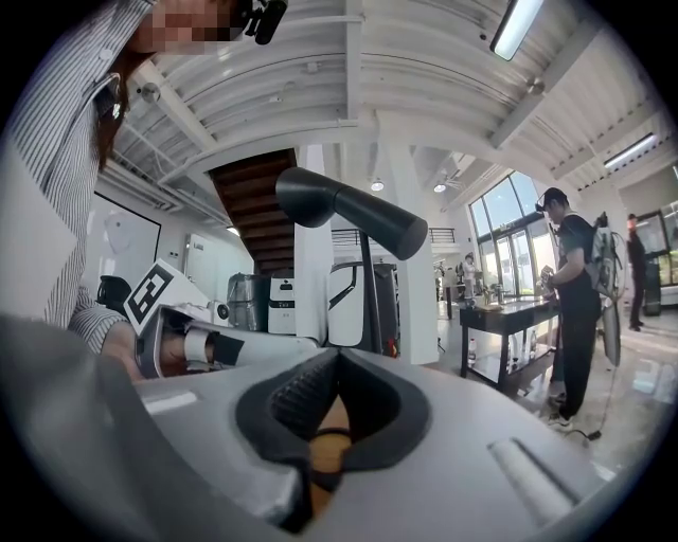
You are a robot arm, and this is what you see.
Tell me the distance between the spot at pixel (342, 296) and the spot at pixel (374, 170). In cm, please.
625 cm

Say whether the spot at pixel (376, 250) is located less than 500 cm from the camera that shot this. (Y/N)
N

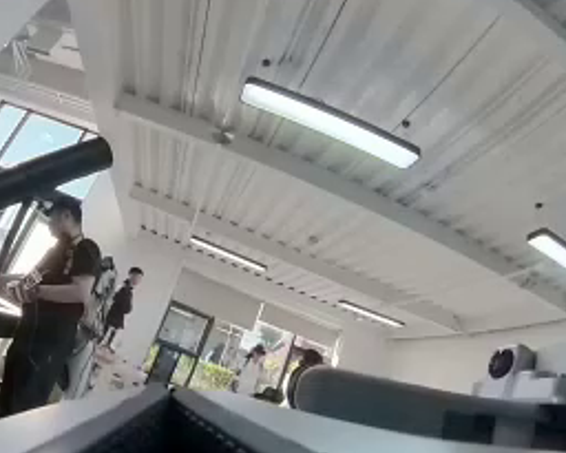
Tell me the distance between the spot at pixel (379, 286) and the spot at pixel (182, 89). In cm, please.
390 cm

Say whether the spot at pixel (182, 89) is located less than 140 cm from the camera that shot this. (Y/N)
N

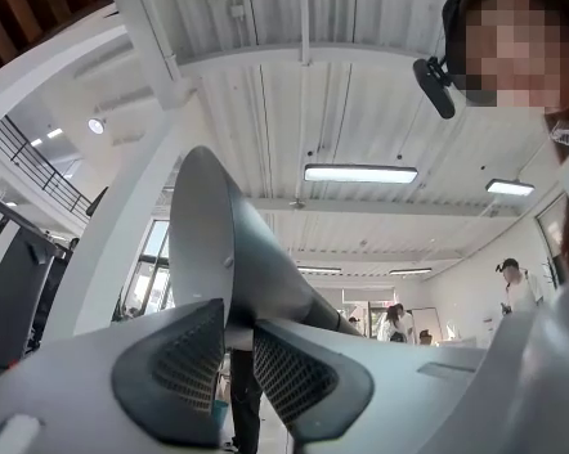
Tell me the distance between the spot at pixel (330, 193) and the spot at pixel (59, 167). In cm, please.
810 cm

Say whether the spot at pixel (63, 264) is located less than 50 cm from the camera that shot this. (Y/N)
N

